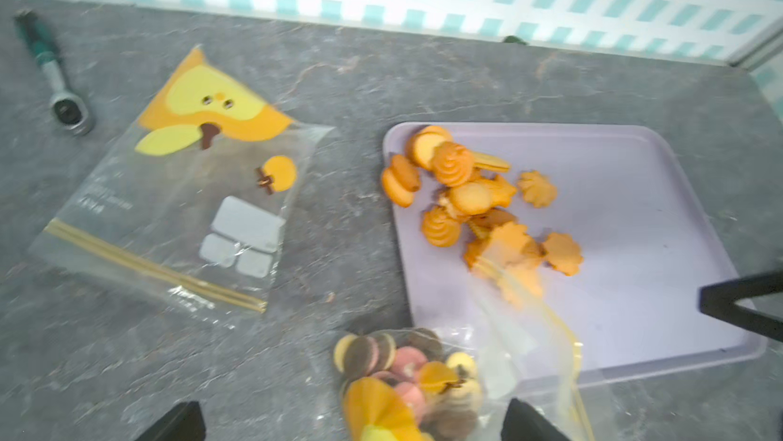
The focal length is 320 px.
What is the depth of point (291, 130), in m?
0.267
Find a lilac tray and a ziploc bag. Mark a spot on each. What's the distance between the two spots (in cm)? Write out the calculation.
Lilac tray: pixel (627, 206), depth: about 37.1 cm
Ziploc bag: pixel (171, 224), depth: about 24.9 cm
Offset across the image: about 46.7 cm
Depth offset = 37.1 - 24.9 = 12.2 cm
Distance = sqrt(offset across the image^2 + depth offset^2) = sqrt(46.7^2 + 12.2^2) = 48.3 cm
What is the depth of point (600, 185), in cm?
37.7
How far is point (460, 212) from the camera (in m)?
0.307
